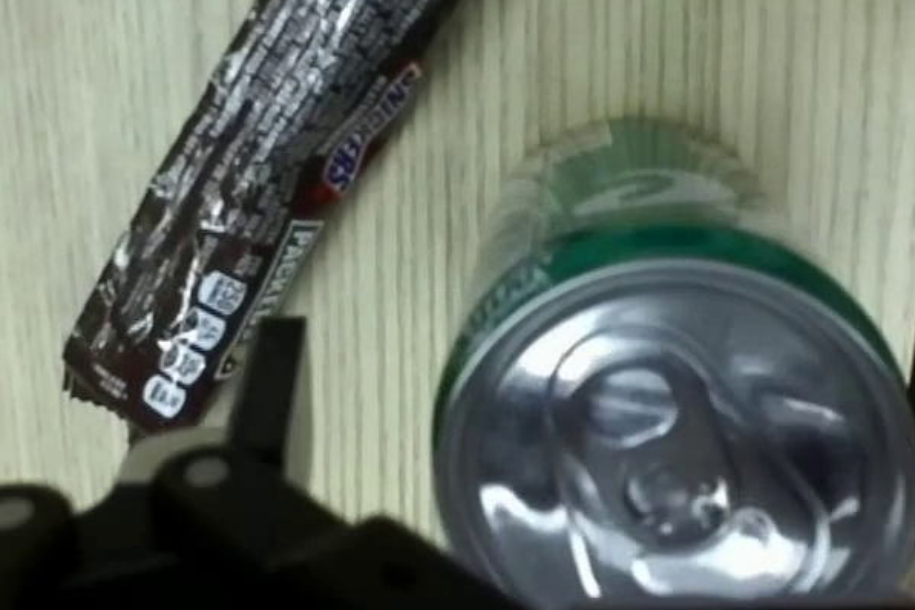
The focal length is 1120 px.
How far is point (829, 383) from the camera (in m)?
0.121
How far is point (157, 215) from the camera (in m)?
0.209
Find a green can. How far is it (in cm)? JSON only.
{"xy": [679, 459], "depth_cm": 12.5}
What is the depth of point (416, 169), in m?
0.228
